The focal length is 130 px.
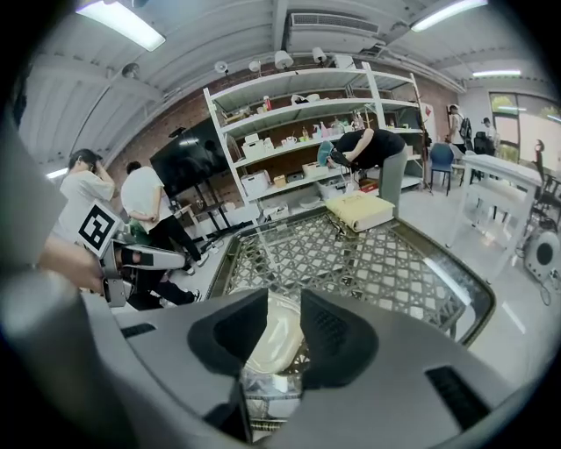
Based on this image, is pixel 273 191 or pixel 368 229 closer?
pixel 368 229

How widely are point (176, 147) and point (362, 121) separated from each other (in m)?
2.443

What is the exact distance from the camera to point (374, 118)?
4.789 ft

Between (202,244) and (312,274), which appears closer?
(312,274)

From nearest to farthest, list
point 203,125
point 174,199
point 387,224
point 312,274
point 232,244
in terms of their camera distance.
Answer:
point 312,274 < point 387,224 < point 232,244 < point 203,125 < point 174,199

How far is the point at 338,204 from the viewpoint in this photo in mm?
469

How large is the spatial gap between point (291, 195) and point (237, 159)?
3.393ft

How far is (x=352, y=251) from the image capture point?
326 mm

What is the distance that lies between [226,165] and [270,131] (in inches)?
33.96

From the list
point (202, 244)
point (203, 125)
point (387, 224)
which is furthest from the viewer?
point (202, 244)

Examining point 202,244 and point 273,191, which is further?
point 202,244

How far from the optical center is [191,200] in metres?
2.126

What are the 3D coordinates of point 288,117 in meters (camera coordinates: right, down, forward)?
(0.098, -1.418, 1.484)

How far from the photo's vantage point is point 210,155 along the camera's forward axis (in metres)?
1.505

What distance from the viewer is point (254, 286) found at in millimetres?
328

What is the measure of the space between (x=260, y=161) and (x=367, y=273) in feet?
6.859

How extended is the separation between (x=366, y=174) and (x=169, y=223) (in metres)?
3.005

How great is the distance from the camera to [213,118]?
113.0 cm

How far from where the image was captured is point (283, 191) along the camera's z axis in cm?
221.6

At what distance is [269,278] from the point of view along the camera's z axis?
1.110 feet

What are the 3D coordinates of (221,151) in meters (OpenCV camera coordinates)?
(-0.752, -0.935, 1.493)

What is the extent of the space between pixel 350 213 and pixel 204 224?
8.391ft

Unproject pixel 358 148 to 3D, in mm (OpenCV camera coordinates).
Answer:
(591, -580, 839)
